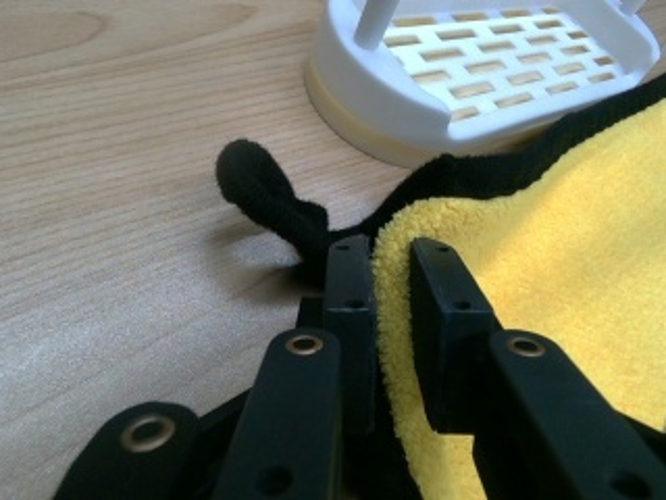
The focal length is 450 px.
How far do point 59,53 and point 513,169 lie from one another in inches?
5.23

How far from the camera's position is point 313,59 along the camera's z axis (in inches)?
5.56

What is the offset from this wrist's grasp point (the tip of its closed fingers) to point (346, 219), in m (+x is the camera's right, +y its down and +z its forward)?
(-0.009, -0.016, 0.010)

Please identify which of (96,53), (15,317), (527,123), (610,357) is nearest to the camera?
(15,317)

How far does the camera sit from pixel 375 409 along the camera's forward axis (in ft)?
0.270

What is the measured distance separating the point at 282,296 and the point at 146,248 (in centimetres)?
3.3

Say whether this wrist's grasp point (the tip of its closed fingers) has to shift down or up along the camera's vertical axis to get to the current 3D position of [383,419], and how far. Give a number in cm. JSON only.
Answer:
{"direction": "down", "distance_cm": 2.3}

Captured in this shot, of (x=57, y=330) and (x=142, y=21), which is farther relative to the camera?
(x=142, y=21)

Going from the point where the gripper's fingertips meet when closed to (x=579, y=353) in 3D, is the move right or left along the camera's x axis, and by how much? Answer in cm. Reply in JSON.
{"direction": "right", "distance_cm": 4.8}

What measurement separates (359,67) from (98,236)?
0.079 m

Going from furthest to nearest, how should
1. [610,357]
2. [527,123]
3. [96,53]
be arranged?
[527,123] → [96,53] → [610,357]

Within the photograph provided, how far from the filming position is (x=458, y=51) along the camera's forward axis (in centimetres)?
16.7

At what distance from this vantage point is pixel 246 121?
5.30 inches

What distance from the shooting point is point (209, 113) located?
0.433 feet

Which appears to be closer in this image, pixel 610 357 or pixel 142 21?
pixel 610 357

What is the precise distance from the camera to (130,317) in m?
0.097

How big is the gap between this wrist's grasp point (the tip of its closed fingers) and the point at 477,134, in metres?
0.060

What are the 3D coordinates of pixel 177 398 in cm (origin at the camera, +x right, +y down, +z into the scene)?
(-3.1, 3.0, 9.2)

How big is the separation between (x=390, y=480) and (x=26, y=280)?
0.082 m

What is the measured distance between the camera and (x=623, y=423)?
0.052 meters

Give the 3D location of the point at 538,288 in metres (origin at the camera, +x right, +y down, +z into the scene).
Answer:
(0.054, 0.010, 0.117)

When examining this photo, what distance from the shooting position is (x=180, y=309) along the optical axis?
0.101 meters

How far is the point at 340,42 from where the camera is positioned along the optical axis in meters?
0.125

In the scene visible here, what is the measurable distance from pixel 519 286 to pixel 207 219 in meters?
0.081

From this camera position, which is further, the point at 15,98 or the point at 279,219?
the point at 15,98

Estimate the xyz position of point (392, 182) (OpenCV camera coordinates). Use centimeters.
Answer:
(1.8, -2.1, 14.0)

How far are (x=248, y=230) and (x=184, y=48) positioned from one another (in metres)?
0.069
